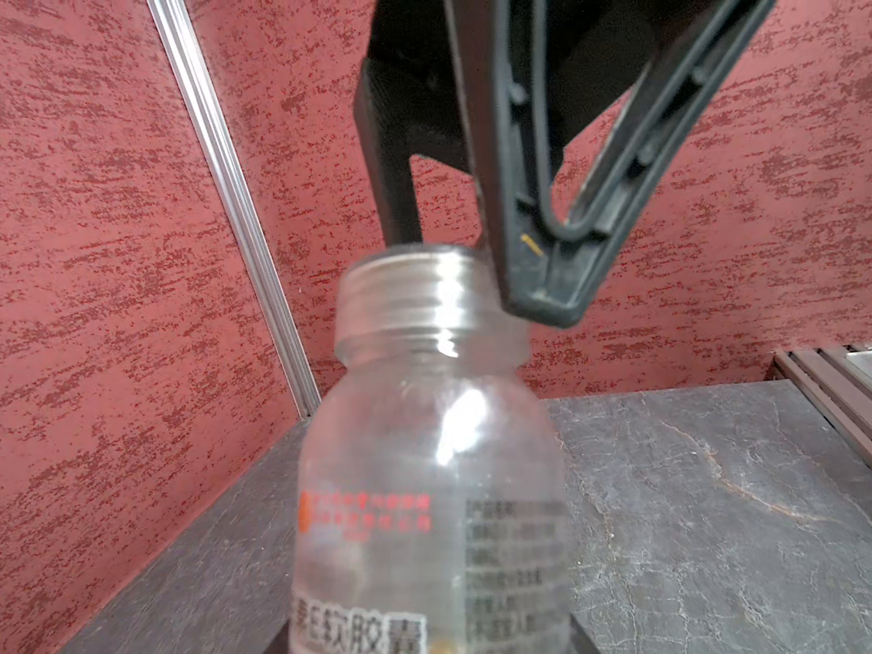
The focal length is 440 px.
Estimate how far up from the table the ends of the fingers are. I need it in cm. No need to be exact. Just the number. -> 20
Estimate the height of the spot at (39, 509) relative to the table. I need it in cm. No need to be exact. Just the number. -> 11
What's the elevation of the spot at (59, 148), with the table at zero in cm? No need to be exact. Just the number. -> 42
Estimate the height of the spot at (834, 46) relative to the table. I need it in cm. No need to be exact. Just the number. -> 31
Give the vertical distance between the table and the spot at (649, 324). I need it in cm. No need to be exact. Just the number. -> 6
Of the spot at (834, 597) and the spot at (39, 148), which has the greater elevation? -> spot at (39, 148)
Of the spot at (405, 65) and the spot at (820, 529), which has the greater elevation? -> spot at (405, 65)
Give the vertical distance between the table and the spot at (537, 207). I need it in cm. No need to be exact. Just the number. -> 28
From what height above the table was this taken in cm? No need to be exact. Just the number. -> 28
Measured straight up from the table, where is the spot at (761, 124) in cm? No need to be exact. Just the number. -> 26
